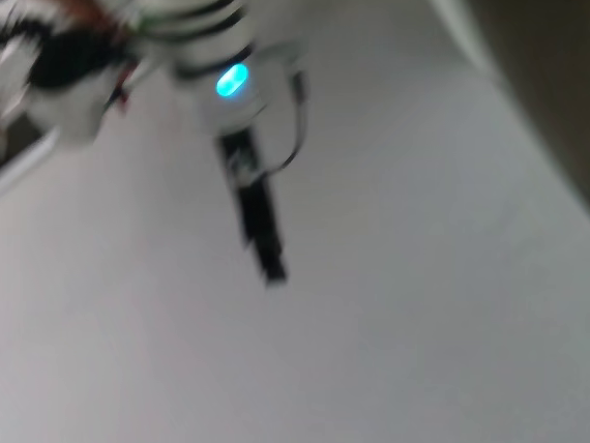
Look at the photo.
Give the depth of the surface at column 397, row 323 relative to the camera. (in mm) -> approximately 554 millimetres
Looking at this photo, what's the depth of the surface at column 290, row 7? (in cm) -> approximately 67.7 centimetres
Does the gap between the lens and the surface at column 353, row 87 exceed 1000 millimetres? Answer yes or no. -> no
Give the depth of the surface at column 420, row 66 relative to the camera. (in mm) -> approximately 615 millimetres
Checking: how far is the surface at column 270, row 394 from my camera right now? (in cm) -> approximately 56.2 centimetres
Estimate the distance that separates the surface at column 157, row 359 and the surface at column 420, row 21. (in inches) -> approximately 16.5 inches
